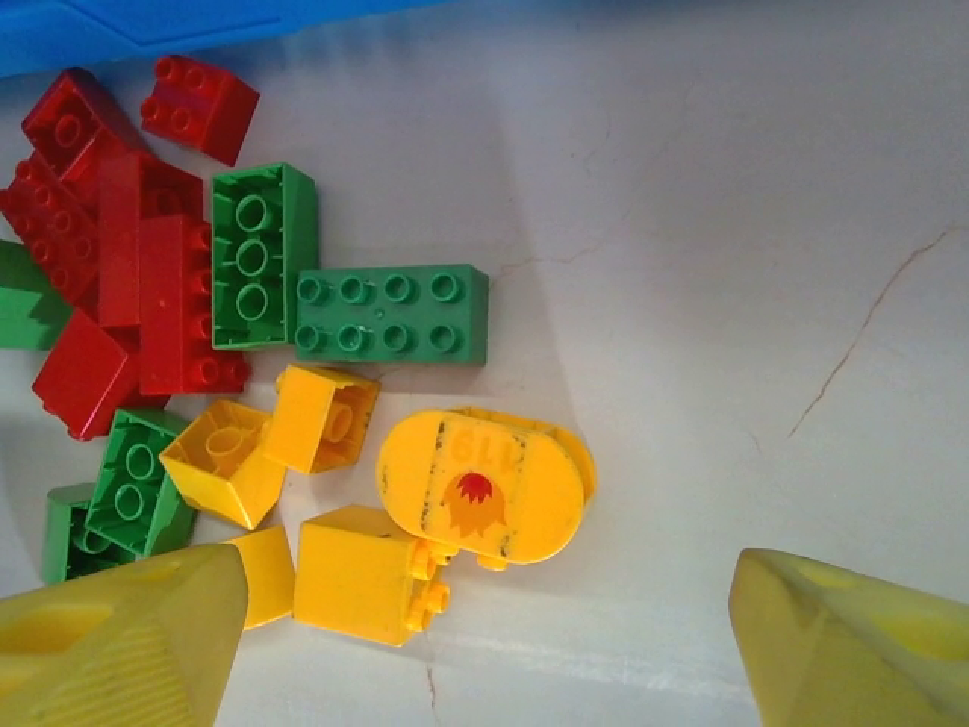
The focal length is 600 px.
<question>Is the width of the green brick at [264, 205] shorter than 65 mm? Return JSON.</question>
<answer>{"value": true}</answer>
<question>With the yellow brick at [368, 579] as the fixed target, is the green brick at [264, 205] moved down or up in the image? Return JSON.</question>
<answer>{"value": "down"}</answer>
